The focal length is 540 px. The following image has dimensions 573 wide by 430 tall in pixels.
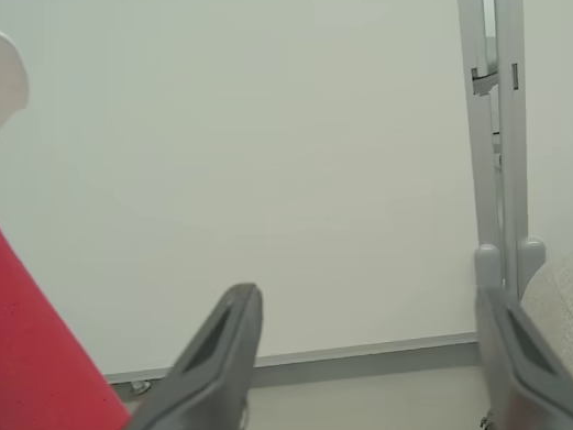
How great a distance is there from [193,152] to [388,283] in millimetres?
367

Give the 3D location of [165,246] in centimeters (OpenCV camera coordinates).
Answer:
(-19.5, 5.4, 90.7)

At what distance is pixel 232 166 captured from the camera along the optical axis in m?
0.842

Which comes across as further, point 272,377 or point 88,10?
point 272,377

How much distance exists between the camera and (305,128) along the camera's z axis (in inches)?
31.63

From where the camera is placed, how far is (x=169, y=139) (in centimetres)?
84.4

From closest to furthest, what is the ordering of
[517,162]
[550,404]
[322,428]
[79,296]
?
[550,404] → [517,162] → [322,428] → [79,296]

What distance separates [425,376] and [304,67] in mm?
546

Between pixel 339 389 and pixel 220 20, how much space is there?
0.620 meters

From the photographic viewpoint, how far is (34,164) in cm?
89.3

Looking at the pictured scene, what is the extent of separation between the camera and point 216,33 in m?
0.781

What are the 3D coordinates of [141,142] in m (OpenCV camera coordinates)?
(-0.216, -0.107, 0.852)

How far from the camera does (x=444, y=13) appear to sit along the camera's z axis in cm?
72.1

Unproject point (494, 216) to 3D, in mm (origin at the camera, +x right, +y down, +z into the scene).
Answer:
(316, 1, 796)

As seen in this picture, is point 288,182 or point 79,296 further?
point 79,296

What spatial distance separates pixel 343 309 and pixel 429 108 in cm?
35.3

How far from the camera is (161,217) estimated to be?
35.02 inches

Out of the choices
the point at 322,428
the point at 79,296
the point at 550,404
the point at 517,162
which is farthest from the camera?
the point at 79,296

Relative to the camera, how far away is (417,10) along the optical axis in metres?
0.725

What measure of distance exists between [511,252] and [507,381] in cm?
78.7

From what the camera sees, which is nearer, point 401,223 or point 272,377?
point 401,223

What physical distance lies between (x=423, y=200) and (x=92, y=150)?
1.674 feet

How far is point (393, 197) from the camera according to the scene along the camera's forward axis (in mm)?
814
